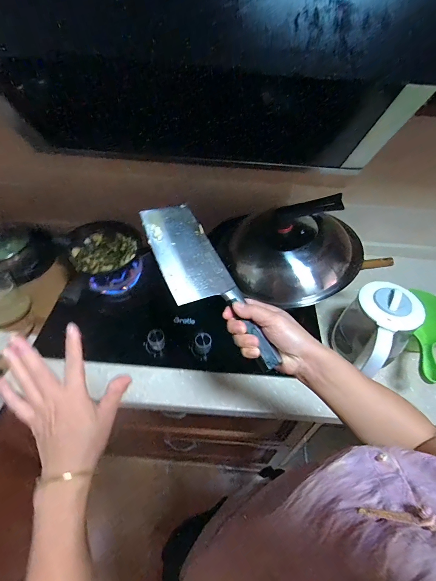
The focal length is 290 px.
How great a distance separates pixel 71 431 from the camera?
0.33 meters

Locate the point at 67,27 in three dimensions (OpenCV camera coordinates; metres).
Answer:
(-0.354, -0.621, 0.690)

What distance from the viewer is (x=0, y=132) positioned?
76.9 cm

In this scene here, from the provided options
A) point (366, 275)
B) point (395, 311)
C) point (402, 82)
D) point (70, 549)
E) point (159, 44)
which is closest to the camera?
point (70, 549)

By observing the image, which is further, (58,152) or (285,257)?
(58,152)

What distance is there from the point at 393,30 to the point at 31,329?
3.300ft

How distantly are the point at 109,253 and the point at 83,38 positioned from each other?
523 millimetres

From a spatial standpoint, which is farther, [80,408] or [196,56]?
[196,56]

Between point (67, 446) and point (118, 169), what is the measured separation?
806 mm

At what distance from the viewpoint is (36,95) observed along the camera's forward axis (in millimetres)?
747

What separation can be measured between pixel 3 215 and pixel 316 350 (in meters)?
0.95

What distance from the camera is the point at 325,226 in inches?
28.02

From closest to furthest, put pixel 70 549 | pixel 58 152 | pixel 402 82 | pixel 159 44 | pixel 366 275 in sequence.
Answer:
1. pixel 70 549
2. pixel 402 82
3. pixel 159 44
4. pixel 58 152
5. pixel 366 275

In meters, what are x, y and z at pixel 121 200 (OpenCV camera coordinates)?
(-0.306, -0.285, 0.931)

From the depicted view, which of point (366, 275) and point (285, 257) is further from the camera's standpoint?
point (366, 275)

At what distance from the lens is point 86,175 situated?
877 millimetres

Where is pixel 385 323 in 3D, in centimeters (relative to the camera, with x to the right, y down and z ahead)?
(34.7, 6.8, 60.5)

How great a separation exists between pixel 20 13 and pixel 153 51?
293 mm

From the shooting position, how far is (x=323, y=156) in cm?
76.2

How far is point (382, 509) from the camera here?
0.767 ft

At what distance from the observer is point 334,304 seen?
3.218 feet

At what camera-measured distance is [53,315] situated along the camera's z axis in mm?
779

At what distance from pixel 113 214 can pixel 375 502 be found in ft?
2.96
